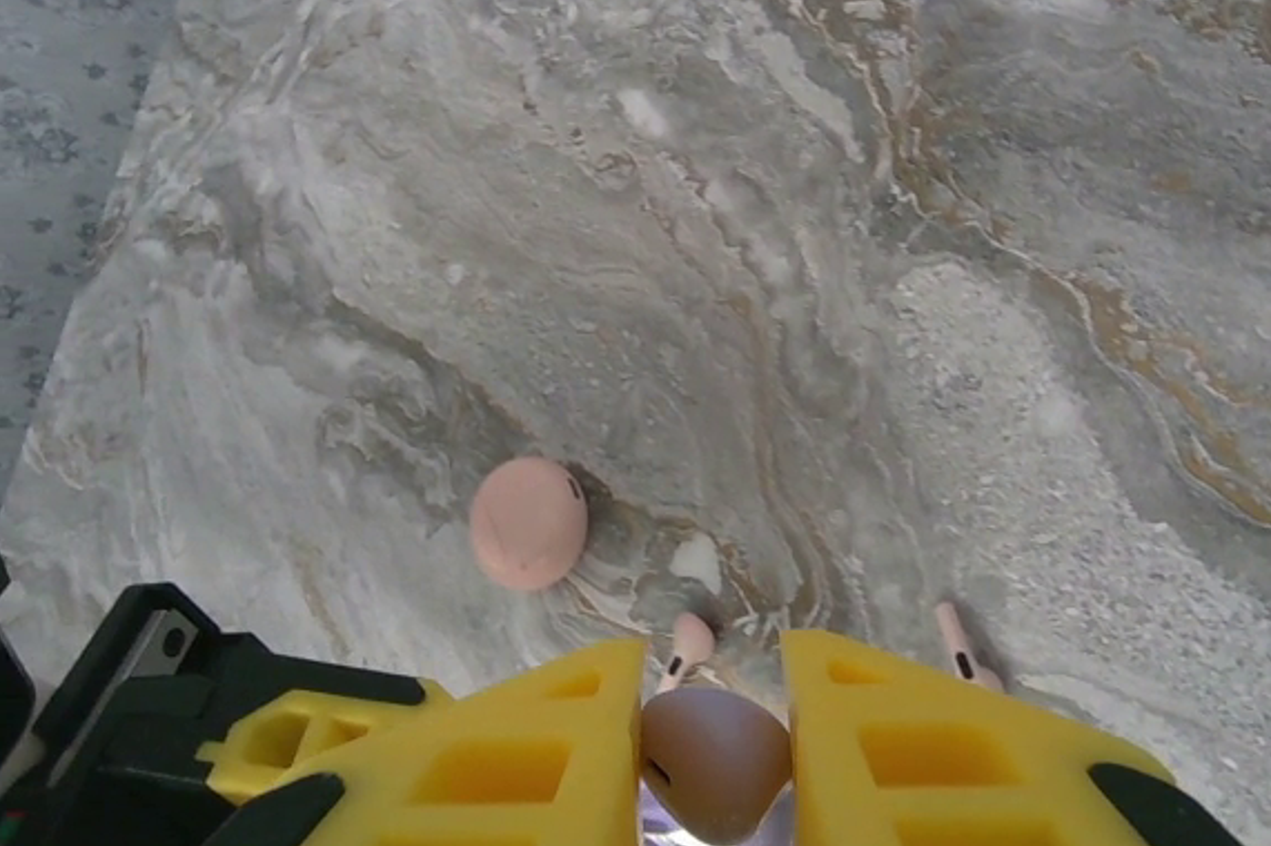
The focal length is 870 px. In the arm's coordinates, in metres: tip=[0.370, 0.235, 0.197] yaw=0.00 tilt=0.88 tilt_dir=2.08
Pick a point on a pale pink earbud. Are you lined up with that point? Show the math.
Pale pink earbud: at (962, 640)
Spot straight below the gripper: (724, 673)
Gap right in the image: about -0.020 m, ignoring height (the point only appears right of the landing spot because of the viewpoint)
Gap up in the image: about -0.003 m
Image right, in the arm's axes = (cos(yaw), sin(yaw)) = (cos(0.00), sin(0.00)) = (1.000, 0.000)
Image up, in the arm's axes = (-sin(yaw), cos(yaw)) = (0.000, 1.000)
Move = gap right * image right + gap up * image up = -0.020 * (1.000, 0.000) + (-0.003) * (0.000, 1.000) = (-0.020, -0.003) m
Goal = tip + move = (0.370, 0.235) + (-0.020, -0.003) = (0.350, 0.232) m
Distance to move = sqrt((-0.020)^2 + (-0.003)^2) = 0.02022 m
Lined up (within 0.02 m)? 0.02022 >= 0.02, so no
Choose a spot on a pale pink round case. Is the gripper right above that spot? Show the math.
Pale pink round case: at (528, 522)
Spot straight below the gripper: (724, 673)
Gap right in the image: about -0.170 m
Gap up in the image: about 0.040 m
Image right, in the arm's axes = (cos(yaw), sin(yaw)) = (cos(0.00), sin(0.00)) = (1.000, 0.000)
Image up, in the arm's axes = (-sin(yaw), cos(yaw)) = (0.000, 1.000)
Move = gap right * image right + gap up * image up = -0.170 * (1.000, 0.000) + 0.040 * (0.000, 1.000) = (-0.170, 0.040) m
Goal = tip + move = (0.370, 0.235) + (-0.170, 0.040) = (0.200, 0.275) m
Distance to move = sqrt((-0.170)^2 + 0.040^2) = 0.175 m
Lined up (within 0.02 m)? 0.175 >= 0.02, so no
